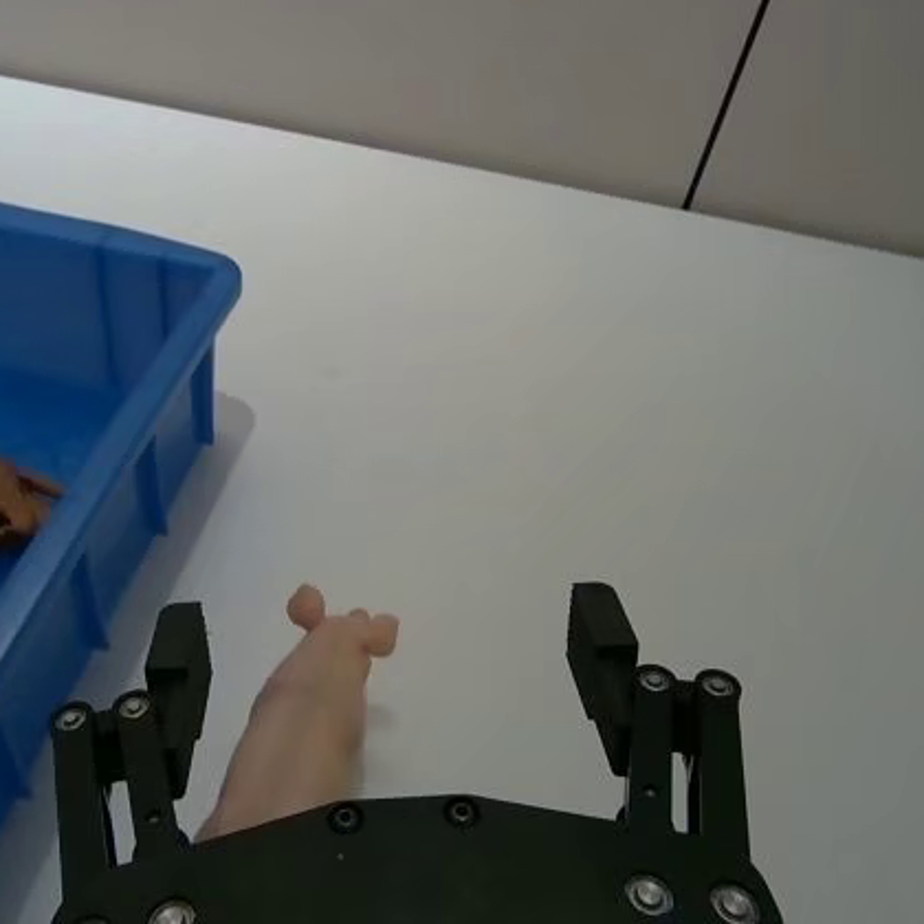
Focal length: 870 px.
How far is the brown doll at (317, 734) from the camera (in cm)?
20.4
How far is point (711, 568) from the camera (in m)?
0.319
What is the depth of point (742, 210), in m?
0.512
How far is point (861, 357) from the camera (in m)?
0.419
